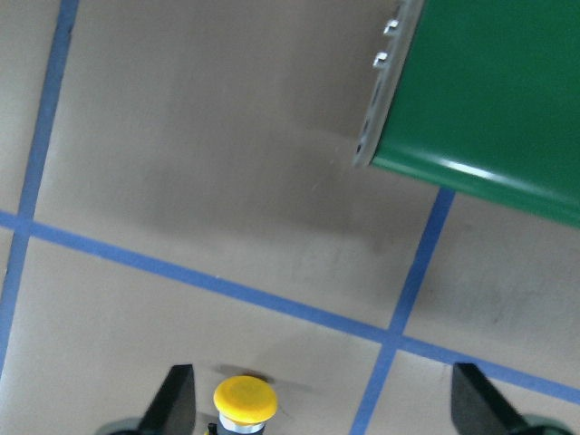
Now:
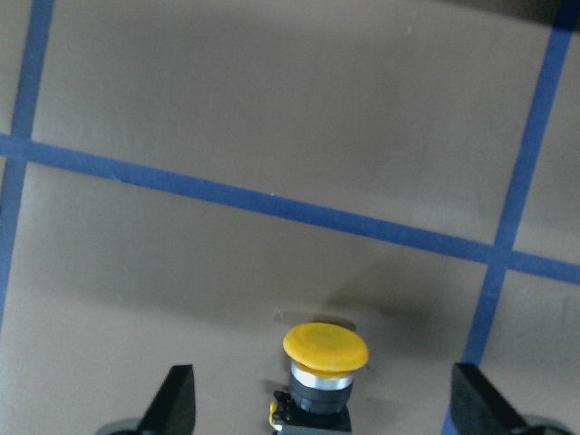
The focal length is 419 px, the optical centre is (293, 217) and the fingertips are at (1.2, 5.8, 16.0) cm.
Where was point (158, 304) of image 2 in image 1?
[124, 352]
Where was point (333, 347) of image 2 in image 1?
[249, 403]
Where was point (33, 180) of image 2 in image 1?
[33, 252]
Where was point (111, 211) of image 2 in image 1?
[92, 279]
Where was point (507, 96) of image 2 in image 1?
[404, 225]
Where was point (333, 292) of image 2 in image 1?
[258, 354]
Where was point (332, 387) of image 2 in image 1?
[247, 431]
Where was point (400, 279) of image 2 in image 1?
[312, 349]
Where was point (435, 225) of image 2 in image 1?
[343, 311]
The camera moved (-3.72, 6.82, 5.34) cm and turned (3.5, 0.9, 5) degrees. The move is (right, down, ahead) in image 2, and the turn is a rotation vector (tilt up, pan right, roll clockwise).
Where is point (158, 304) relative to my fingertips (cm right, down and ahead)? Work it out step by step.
Same point in image 1: (124, 352)
Lens distortion: small
Corrected for the turn = (124, 352) rotated by (-3.5, -0.9, -5) degrees = (126, 397)
Shift in y = 397 - 304 = 93 px
Pixels from centre = 397 - 217 = 180 px
Depth = (focal length × move down - pixels from centre × move ahead) / shift = (419 × 6.82 - 180 × 5.34) / 93 = (2857.58 - 961.2) / 93 = 1896.38 / 93 = 20.4 cm
Right of the camera = (x - centre x) × depth / focal length = (158 - 293) × 20.4 / 419 = -6.6 cm
Down from the camera = (y - centre y) × depth / focal length = (304 - 217) × 20.4 / 419 = 4.2 cm
Offset = (right, down, depth) - fingertips = (-6.6, 4.2, 20.4) - (1.2, 5.8, 16.0) = (-7.8, -1.6, 4.4) cm
Between the fingers? no
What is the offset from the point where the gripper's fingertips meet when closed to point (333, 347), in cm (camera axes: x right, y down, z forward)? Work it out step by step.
Same point in image 1: (249, 403)
Lens distortion: small
Corrected for the turn = (249, 403) rotated by (-3.5, -0.9, -5) degrees = (259, 438)
Shift in y = 438 - 347 = 91 px
Pixels from centre = 438 - 217 = 221 px
Depth = (focal length × move down - pixels from centre × move ahead) / shift = (419 × 6.82 - 221 × 5.34) / 91 = (2857.58 - 1180.14) / 91 = 1677.44 / 91 = 18.4 cm
Right of the camera = (x - centre x) × depth / focal length = (333 - 293) × 18.4 / 419 = 1.8 cm
Down from the camera = (y - centre y) × depth / focal length = (347 - 217) × 18.4 / 419 = 5.7 cm
Offset = (right, down, depth) - fingertips = (1.8, 5.7, 18.4) - (1.2, 5.8, 16.0) = (0.6, -0.1, 2.4) cm
Between the fingers? no
